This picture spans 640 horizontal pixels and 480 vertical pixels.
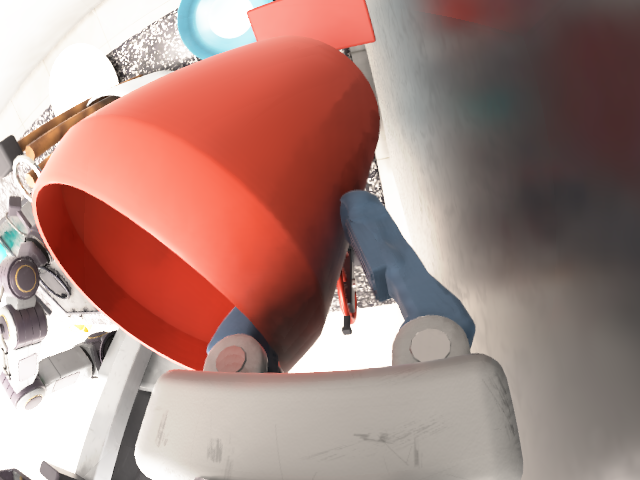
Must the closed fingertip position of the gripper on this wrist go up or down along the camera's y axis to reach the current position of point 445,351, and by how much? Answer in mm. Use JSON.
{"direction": "down", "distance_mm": 34}

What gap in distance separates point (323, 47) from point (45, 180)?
171 mm

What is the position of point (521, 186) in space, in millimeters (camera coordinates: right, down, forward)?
(117, -31, 145)

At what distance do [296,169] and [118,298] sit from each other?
0.449ft

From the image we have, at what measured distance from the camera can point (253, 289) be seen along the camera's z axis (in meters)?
0.07

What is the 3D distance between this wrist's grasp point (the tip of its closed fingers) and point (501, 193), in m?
0.13

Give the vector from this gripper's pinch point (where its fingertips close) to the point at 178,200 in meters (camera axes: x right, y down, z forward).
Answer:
(-0.040, 0.001, -0.060)

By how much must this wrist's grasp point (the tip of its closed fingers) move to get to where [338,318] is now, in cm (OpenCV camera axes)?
(15.6, 70.5, 247.5)

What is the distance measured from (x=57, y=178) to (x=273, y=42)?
140mm

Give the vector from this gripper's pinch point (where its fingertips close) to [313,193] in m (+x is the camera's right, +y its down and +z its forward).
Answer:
(-0.010, -0.005, -0.029)

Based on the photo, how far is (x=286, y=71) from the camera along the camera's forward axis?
11.6 centimetres

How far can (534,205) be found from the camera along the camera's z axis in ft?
0.44

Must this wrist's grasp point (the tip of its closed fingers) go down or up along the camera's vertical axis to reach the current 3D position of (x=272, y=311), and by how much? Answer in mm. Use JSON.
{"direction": "down", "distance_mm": 29}

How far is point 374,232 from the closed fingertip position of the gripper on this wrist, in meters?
0.03

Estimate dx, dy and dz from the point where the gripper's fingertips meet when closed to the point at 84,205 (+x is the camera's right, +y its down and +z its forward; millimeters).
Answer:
(-132, -9, 2)

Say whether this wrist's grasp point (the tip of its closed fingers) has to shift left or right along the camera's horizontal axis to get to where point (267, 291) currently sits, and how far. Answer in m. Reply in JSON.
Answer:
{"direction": "left", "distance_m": 0.021}

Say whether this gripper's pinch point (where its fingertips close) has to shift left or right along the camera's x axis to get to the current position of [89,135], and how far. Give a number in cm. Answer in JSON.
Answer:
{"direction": "left", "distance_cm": 7.2}

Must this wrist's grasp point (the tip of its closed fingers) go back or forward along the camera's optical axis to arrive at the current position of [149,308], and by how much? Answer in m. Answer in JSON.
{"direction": "forward", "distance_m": 0.039}

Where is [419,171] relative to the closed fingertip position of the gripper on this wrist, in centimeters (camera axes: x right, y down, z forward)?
(19.0, -12.6, 44.2)

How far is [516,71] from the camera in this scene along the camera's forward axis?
0.369 feet
